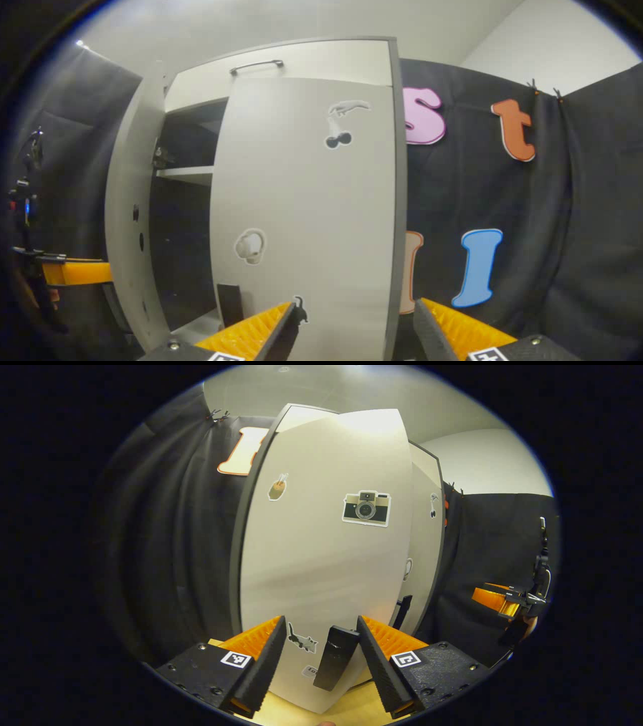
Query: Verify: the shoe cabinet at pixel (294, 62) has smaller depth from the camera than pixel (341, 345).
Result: no
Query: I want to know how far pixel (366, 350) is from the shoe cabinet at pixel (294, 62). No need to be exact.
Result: The distance is about 61 centimeters.
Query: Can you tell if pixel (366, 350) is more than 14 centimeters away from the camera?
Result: yes
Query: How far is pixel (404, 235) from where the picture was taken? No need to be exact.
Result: Close to 30 centimeters.
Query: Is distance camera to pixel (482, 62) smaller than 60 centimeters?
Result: no
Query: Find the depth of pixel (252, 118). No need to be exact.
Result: It's 37 centimeters away.
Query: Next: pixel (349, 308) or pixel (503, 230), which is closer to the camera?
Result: Pixel (349, 308) is the nearer one.
